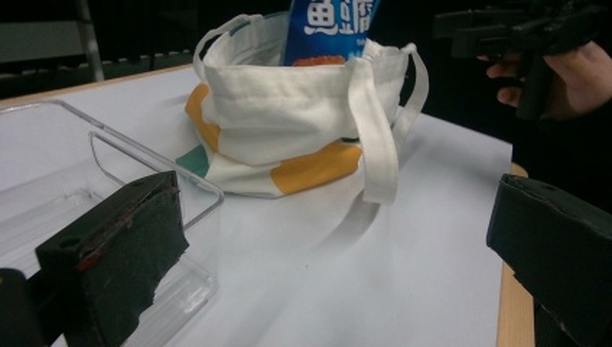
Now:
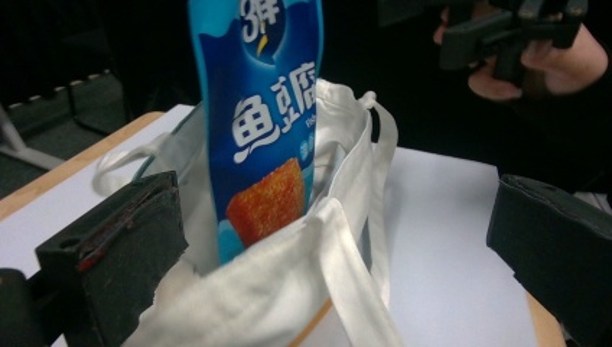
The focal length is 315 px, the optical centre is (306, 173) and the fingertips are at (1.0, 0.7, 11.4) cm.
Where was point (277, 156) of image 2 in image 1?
[332, 47]
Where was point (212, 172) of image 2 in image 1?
[289, 28]
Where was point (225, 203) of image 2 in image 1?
[291, 60]
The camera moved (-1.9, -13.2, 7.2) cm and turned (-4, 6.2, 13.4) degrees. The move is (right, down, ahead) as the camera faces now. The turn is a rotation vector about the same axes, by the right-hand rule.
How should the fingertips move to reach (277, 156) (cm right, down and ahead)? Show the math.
In image 1: (332, 47)
Lens distortion: small
Corrected for the turn = (332, 47) rotated by (4, -6.2, -13.4) degrees = (265, 22)
Shift in y = 22 - 156 = -134 px
Pixels from centre = 22 - 173 = -151 px
Depth = (focal length × move down - pixels from centre × move ahead) / shift = (315 × (-13.2) - (-151) × 7.2) / (-134) = (-4158 - (-1087.2)) / (-134) = -3070.8 / (-134) = 22.9 cm
Right of the camera = (x - centre x) × depth / focal length = (277 - 306) × 22.9 / 315 = -2.1 cm
Down from the camera = (y - centre y) × depth / focal length = (156 - 173) × 22.9 / 315 = -1.2 cm
From the fingertips = (right, down, depth) - fingertips = (-2.1, -1.2, 22.9) - (1.0, 0.7, 11.4) = (-3.1, -1.9, 11.5) cm
Between the fingers? no
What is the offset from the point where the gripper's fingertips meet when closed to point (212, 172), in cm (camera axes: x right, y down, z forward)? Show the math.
In image 1: (289, 28)
Lens distortion: small
Corrected for the turn = (289, 28) rotated by (4, -6.2, -13.4) degrees = (216, 10)
Shift in y = 10 - 172 = -162 px
Pixels from centre = 10 - 173 = -163 px
Depth = (focal length × move down - pixels from centre × move ahead) / shift = (315 × (-13.2) - (-163) × 7.2) / (-162) = (-4158 - (-1173.6)) / (-162) = -2984.4 / (-162) = 18.4 cm
Right of the camera = (x - centre x) × depth / focal length = (212 - 306) × 18.4 / 315 = -5.5 cm
Down from the camera = (y - centre y) × depth / focal length = (172 - 173) × 18.4 / 315 = -0.1 cm
From the fingertips = (right, down, depth) - fingertips = (-5.5, -0.1, 18.4) - (1.0, 0.7, 11.4) = (-6.5, -0.8, 7.0) cm
Between the fingers? no
